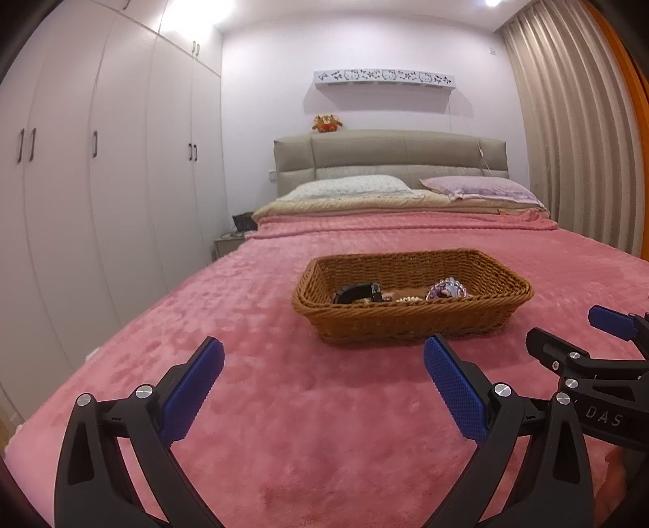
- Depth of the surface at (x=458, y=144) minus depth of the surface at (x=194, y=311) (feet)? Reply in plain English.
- Compared with the surface at (x=194, y=311), the surface at (x=458, y=144) is farther from the lens by 3.8 ft.
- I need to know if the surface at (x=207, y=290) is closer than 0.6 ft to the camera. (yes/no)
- no
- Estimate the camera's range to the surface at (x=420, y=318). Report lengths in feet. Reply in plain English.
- Judging by eye, the surface at (x=420, y=318) is 0.8 ft from the camera.
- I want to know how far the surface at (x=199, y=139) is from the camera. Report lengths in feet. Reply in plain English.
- Along the camera's viewing axis, the surface at (x=199, y=139) is 4.9 ft out.
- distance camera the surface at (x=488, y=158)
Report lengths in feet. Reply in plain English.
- The camera is separated from the surface at (x=488, y=158) by 5.0 ft.
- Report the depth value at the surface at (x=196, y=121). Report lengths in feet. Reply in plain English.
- In camera coordinates, the surface at (x=196, y=121) has a depth of 4.7 ft.
